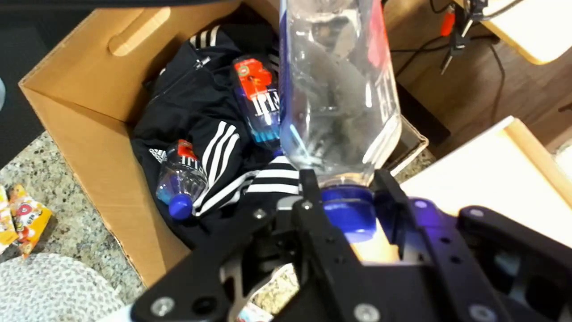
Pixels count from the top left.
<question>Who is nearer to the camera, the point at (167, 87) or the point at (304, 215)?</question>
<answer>point at (304, 215)</answer>
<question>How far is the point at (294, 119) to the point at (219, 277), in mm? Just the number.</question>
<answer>102</answer>
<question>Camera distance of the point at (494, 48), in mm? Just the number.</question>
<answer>1413</answer>
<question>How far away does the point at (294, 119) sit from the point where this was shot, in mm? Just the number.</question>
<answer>174</answer>
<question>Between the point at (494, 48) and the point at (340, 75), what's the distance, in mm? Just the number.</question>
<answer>1577</answer>
